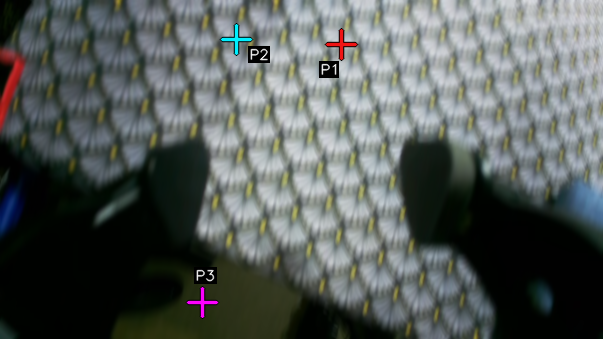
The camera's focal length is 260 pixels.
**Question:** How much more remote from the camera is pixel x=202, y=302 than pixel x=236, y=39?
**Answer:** 71.5 cm.

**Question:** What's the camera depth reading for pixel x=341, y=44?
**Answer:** 21.7 cm.

